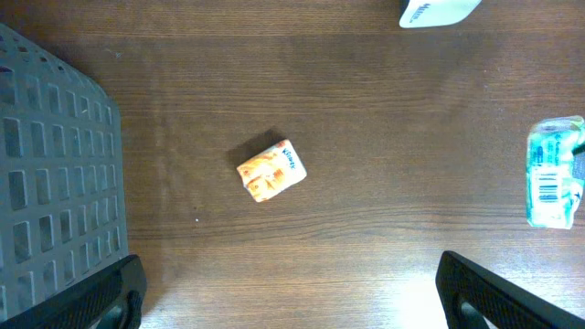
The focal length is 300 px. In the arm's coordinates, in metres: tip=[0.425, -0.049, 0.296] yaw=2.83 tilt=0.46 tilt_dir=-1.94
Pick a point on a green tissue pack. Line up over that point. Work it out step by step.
Green tissue pack: at (558, 133)
Where the gripper would land: (285, 190)
Error right in the picture ≈ 0.190 m
Error up in the picture ≈ 0.058 m
Picture right, in the arm's axes = (cos(yaw), sin(yaw)) = (cos(2.83), sin(2.83)) = (-0.952, 0.307)
Picture up, in the arm's axes = (-sin(yaw), cos(yaw)) = (-0.307, -0.952)
Move = error right · picture right + error up · picture up = 0.190 · (-0.952, 0.307) + 0.058 · (-0.307, -0.952) = (-0.199, 0.003) m
Target = tip + move = (0.425, -0.049) + (-0.199, 0.003) = (0.226, -0.046) m
Length of the move = √((-0.199)² + 0.003²) = 0.199 m
Already lined up (within 0.02 m)? 0.199 ≥ 0.02, so no
